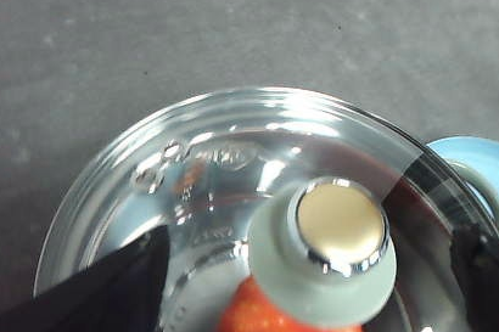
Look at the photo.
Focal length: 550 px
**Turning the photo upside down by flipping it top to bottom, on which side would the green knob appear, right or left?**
right

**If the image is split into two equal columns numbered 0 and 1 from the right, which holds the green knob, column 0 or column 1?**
column 0

